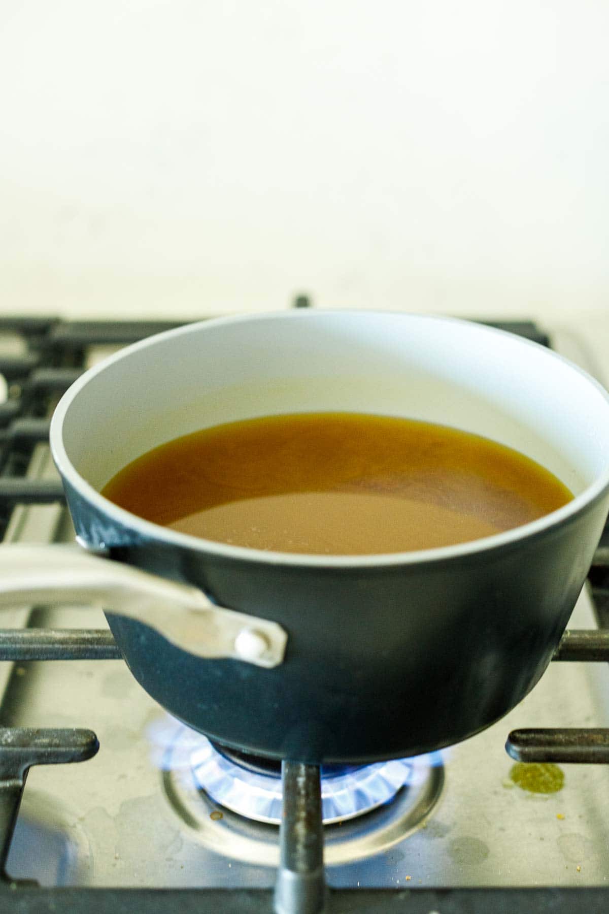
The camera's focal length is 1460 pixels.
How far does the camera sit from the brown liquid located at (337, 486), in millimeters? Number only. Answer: 511
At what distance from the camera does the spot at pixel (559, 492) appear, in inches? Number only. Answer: 19.6
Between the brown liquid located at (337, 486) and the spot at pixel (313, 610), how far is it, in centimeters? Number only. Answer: 13.5
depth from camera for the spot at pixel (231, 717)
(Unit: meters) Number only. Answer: 0.408
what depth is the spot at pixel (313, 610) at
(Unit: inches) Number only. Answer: 14.9
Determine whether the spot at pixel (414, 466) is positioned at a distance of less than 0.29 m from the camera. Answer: Nope
